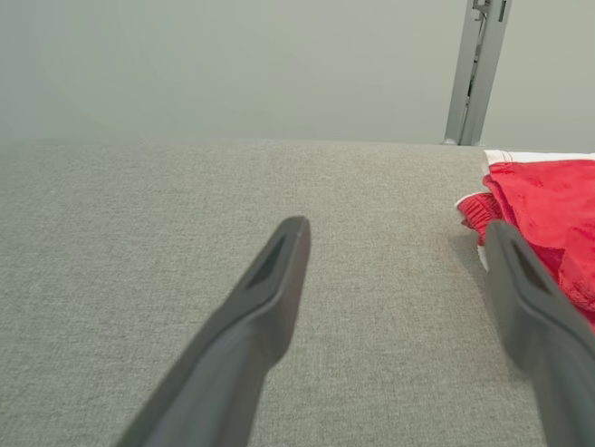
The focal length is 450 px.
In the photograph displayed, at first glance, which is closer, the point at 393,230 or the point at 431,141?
the point at 393,230

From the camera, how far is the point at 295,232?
102 mm

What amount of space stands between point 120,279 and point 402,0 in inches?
25.38

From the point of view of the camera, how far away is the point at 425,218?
1.131ft

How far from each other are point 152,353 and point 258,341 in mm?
193

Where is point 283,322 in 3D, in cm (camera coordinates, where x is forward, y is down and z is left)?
(8.6, 1.9, 0.2)

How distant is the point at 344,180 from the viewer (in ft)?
1.32

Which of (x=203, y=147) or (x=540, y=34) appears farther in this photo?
(x=540, y=34)

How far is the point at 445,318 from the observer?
25.9cm

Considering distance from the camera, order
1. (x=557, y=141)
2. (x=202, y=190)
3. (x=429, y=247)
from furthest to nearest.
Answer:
(x=557, y=141), (x=202, y=190), (x=429, y=247)

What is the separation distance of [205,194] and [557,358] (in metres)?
0.34

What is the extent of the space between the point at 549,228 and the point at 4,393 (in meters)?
0.30

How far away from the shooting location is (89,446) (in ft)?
0.71

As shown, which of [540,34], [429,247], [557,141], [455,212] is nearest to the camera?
[429,247]

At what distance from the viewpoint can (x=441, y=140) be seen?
839 millimetres

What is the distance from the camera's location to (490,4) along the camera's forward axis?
0.70 meters

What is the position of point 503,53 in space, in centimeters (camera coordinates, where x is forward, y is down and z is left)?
(73.7, -30.9, -36.7)

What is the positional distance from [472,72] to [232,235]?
0.64 metres

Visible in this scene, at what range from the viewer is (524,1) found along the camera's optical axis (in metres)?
0.69

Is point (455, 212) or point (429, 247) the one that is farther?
point (455, 212)

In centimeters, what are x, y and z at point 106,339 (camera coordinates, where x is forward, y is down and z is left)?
(26.2, 6.2, 10.1)

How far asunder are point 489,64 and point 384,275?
63.3cm

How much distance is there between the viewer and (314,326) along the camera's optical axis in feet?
0.85
